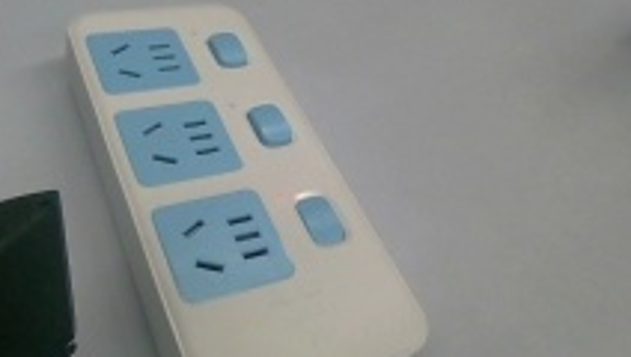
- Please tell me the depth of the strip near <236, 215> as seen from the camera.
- 19.7 centimeters.
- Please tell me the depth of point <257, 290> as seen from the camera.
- 18.3 centimeters.
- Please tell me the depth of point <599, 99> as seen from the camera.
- 34.0 centimeters.
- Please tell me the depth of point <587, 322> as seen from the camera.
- 23.9 centimeters.
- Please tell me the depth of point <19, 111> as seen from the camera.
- 24.4 centimeters.
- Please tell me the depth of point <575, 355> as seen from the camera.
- 22.8 centimeters.
